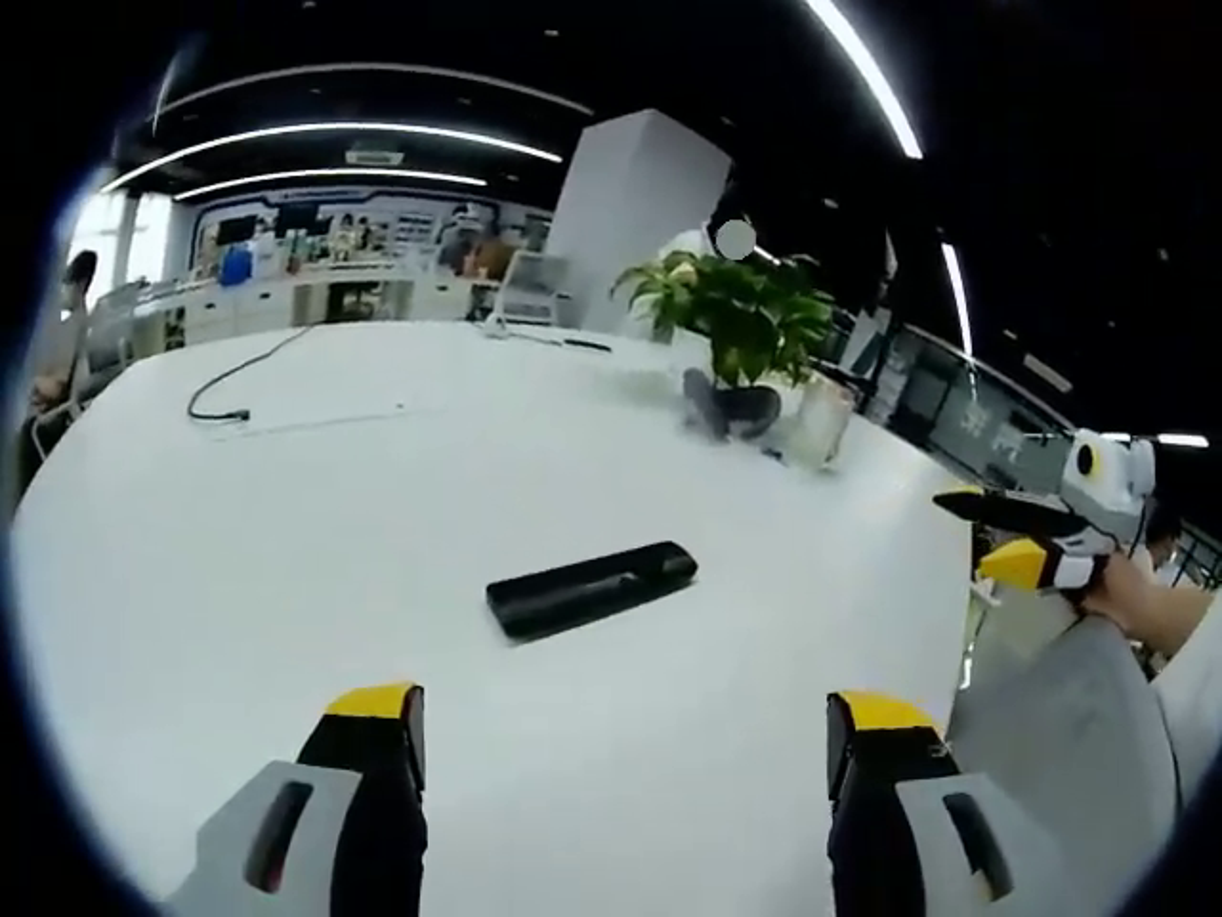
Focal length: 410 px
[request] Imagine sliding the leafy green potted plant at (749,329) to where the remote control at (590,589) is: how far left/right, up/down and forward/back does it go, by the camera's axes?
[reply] 21.4 centimeters to the left; 32.6 centimeters down; 34.6 centimeters back
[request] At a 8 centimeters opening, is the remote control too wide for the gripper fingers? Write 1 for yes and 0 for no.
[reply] 0
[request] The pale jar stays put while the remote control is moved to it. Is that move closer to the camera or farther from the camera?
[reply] farther
